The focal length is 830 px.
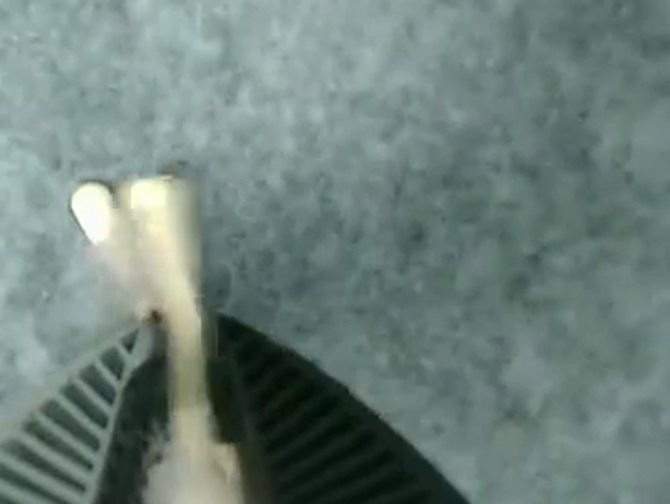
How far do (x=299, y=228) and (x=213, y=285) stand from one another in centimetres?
1.5

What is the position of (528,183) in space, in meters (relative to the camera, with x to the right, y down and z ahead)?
(0.027, -0.010, 0.119)

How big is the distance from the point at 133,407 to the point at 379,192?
44 millimetres

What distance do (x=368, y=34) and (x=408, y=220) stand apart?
0.026m

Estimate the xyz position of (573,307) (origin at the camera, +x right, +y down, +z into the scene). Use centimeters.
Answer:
(3.5, 0.8, 12.6)

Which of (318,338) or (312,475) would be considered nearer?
(312,475)

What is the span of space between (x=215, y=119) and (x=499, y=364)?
0.056 meters

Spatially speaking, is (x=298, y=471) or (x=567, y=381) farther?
(x=567, y=381)

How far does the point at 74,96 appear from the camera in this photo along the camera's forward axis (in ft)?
0.344

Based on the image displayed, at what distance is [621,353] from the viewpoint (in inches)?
5.14

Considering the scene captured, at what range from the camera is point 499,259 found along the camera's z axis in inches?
4.80

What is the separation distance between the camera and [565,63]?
0.114m

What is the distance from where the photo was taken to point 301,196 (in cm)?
11.4

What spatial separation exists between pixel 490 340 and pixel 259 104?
4.9 cm

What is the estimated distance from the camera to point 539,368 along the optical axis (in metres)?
0.129

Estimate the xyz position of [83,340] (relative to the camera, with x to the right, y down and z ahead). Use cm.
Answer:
(-3.6, 1.3, 11.6)

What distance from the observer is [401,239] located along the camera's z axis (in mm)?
119

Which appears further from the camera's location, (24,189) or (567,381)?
(567,381)

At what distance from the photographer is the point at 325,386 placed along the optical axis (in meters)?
0.107

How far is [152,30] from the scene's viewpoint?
0.104 metres
